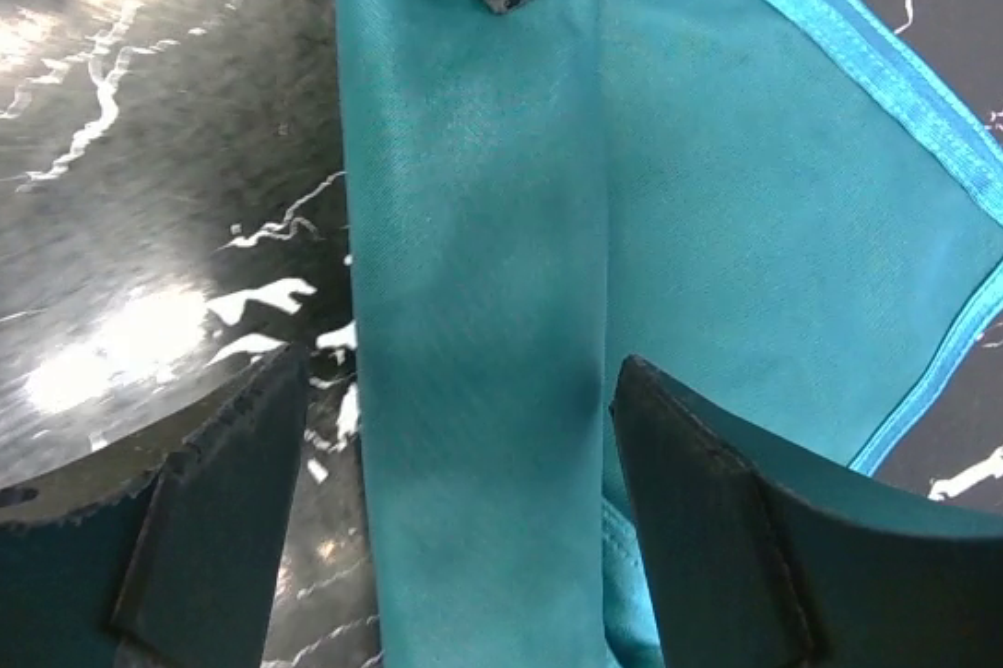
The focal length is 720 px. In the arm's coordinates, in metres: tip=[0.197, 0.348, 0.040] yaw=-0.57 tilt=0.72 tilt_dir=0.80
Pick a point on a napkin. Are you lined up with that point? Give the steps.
Napkin: pixel (472, 290)
Spot straight below the gripper: (449, 366)
Gap right in the picture ≈ 0.005 m
Gap up in the picture ≈ 0.016 m
Picture right, in the arm's axes = (cos(yaw), sin(yaw)) = (cos(-0.57), sin(-0.57)) = (0.842, -0.540)
Picture up, in the arm's axes = (-sin(yaw), cos(yaw)) = (0.540, 0.842)
Move = gap right * picture right + gap up * picture up = 0.005 * (0.842, -0.540) + 0.016 * (0.540, 0.842) = (0.013, 0.011) m
Goal = tip + move = (0.197, 0.348) + (0.013, 0.011) = (0.210, 0.359) m
Length of the move = sqrt(0.013^2 + 0.011^2) = 0.017 m
Lined up (within 0.02 m)? 0.017 < 0.02, so yes
